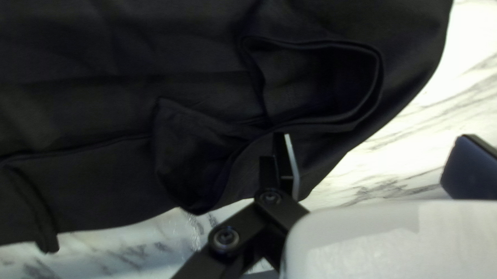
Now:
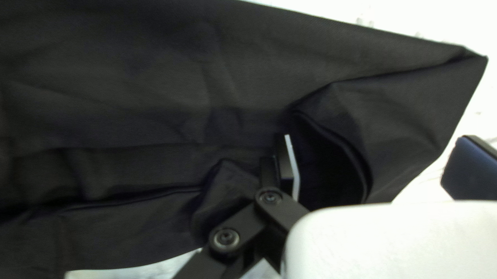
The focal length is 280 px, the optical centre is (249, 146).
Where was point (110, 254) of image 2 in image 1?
[91, 213]
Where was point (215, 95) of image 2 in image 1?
[104, 9]
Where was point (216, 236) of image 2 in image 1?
on the gripper
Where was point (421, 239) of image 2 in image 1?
on the gripper
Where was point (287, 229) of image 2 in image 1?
on the gripper
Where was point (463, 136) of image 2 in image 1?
moved
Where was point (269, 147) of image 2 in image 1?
[202, 72]
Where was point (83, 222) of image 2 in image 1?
[40, 176]
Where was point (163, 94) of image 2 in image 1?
[45, 16]
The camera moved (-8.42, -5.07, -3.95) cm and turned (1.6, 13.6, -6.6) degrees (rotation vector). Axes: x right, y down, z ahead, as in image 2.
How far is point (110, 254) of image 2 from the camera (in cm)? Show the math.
Match in image 1: (91, 213)
Lens distortion: small
Corrected for the turn = (91, 213) rotated by (-1.6, -13.6, 6.6) degrees = (-23, 209)
Parallax in x = -23 - 110 = -133 px
Pixels from centre = -23 - 249 = -272 px
Depth = (focal length · move right - pixels from centre · move ahead) / parallax = (280 · (-8.42) - (-272) · (-3.95)) / (-133) = (-2357.6 - 1074.4) / (-133) = -3432 / (-133) = 25.8 cm
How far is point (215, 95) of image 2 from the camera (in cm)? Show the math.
Match in image 1: (104, 9)
Lens distortion: small
Corrected for the turn = (104, 9) rotated by (-1.6, -13.6, 6.6) degrees = (30, -25)
Parallax in x = 30 - 215 = -185 px
Pixels from centre = 30 - 249 = -219 px
Depth = (focal length · move right - pixels from centre · move ahead) / parallax = (280 · (-8.42) - (-219) · (-3.95)) / (-185) = (-2357.6 - 865.05) / (-185) = -3222.65 / (-185) = 17.4 cm
